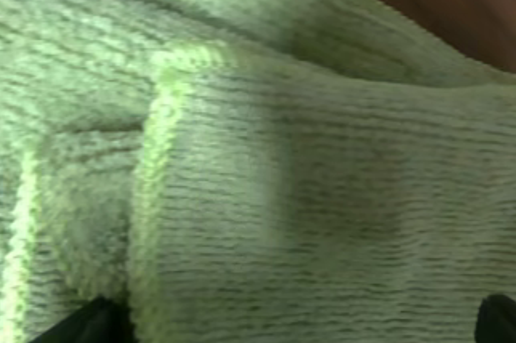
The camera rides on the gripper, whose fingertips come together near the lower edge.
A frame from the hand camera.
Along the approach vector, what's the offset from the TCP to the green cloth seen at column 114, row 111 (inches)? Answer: The green cloth seen at column 114, row 111 is 1.0 in ahead.
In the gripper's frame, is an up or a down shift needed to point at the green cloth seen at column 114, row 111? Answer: Move up.
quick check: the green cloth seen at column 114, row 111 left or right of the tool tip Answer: Left, no doubt.
